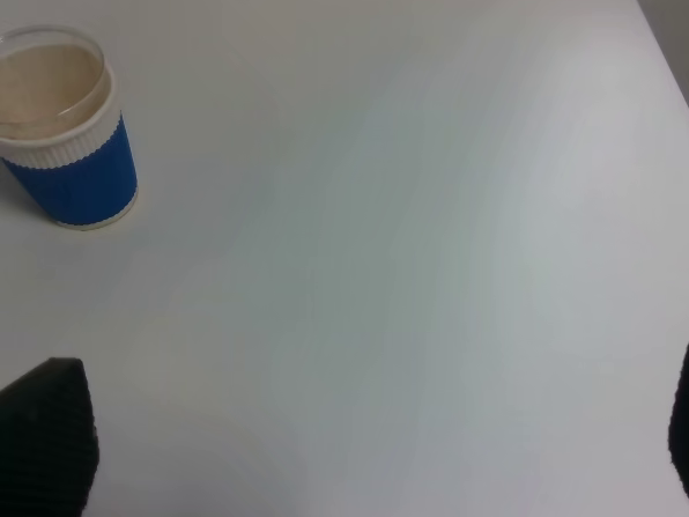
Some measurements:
1. How far away along the pointing direction is the banded cup at (66, 134) from the gripper fingertips?
About 24.2 cm.
2. How should I move, left or right, to get my gripper in line with the banded cup at (66, 134)?
Should be left.
